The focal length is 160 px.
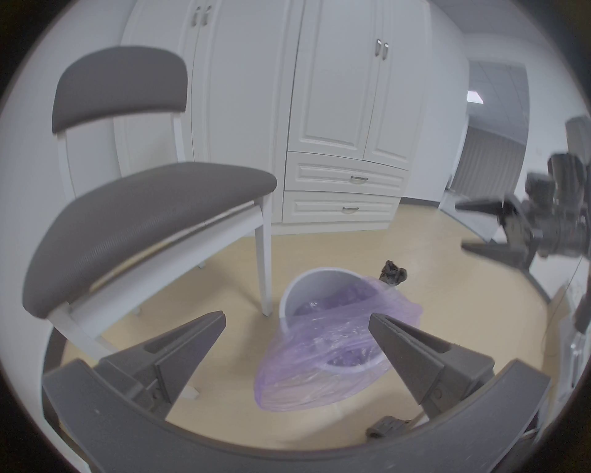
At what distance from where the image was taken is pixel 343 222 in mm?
950

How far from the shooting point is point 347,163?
732 mm

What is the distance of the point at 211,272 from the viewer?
622 mm

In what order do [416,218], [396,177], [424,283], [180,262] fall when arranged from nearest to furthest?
[180,262] < [424,283] < [396,177] < [416,218]

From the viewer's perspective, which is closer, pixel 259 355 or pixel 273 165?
pixel 259 355

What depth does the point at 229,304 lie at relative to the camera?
20.08 inches

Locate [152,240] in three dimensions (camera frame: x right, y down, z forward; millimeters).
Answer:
(-130, 3, 116)

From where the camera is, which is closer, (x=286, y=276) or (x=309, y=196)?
(x=286, y=276)

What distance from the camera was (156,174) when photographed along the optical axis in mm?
256

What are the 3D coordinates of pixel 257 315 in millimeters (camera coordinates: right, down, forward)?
(-126, 259, 493)

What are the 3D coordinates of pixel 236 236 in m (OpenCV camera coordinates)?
(-0.095, -0.002, 0.247)

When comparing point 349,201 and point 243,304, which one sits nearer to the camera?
point 243,304

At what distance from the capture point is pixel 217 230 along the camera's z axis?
0.210 m

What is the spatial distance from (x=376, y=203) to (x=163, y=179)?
3.343 ft

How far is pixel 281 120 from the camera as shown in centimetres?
56.4

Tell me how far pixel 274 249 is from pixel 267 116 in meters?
0.603

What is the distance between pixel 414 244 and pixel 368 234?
35.9 centimetres

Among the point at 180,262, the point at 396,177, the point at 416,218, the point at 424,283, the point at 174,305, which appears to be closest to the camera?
the point at 180,262

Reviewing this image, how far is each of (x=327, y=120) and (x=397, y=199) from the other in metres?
0.687

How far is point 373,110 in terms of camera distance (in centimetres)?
59.7

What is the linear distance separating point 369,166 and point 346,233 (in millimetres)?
422

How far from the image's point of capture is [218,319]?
0.082 metres

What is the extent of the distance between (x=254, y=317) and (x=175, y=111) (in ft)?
2.235
